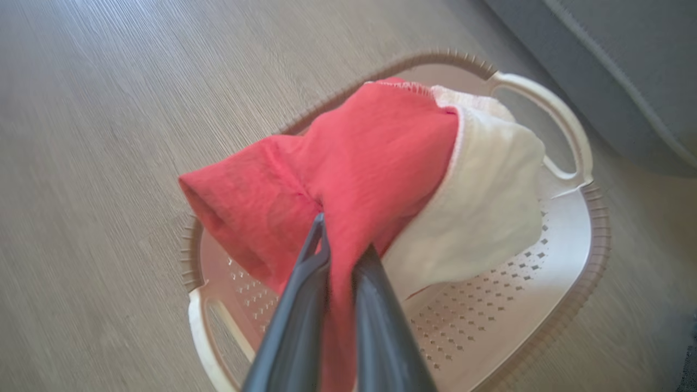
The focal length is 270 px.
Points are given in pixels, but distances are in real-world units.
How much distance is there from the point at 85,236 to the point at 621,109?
0.66 m

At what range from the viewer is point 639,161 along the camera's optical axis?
286 millimetres

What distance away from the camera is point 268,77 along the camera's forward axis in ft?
1.33

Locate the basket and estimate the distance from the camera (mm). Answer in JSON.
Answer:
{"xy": [544, 261], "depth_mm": 239}

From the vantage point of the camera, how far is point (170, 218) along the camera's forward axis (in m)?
0.35

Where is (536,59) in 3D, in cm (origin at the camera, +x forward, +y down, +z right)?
(35.0, -17.5, 25.4)

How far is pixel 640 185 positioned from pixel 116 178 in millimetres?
758

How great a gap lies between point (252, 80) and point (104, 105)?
0.737ft

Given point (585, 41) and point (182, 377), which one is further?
point (182, 377)

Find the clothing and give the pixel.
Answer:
(381, 158)

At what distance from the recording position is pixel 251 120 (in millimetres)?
388

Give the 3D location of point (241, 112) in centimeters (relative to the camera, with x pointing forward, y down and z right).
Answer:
(39.0, -11.3, -15.3)

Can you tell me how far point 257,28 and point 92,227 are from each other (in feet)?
1.23

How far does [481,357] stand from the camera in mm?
220

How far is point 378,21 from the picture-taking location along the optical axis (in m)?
0.44

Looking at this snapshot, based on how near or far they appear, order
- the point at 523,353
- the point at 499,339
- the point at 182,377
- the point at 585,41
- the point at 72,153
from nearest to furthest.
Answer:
the point at 523,353
the point at 499,339
the point at 585,41
the point at 182,377
the point at 72,153

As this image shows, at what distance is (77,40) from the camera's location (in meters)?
0.41

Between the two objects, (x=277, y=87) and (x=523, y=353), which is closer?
(x=523, y=353)

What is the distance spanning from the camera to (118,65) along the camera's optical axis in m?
0.40
